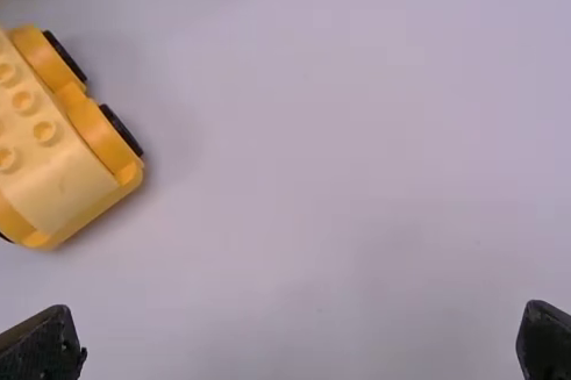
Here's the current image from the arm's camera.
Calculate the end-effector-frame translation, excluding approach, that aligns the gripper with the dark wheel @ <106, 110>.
7.6 cm to the left, 1.3 cm up.

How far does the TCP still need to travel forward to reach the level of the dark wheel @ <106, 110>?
Approx. 10.1 cm.

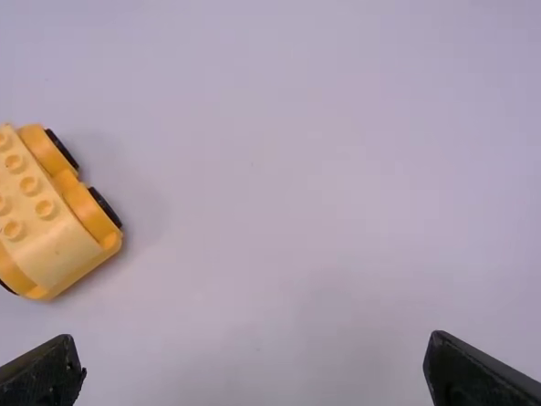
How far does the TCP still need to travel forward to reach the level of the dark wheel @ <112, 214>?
Approx. 9.7 cm.

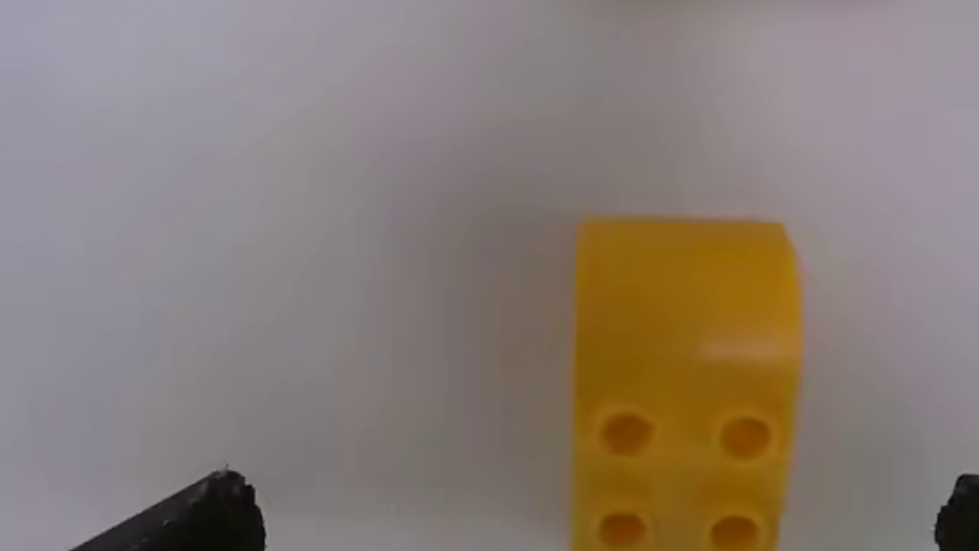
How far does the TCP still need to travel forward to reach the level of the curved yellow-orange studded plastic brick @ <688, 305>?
Approx. 1.3 cm.

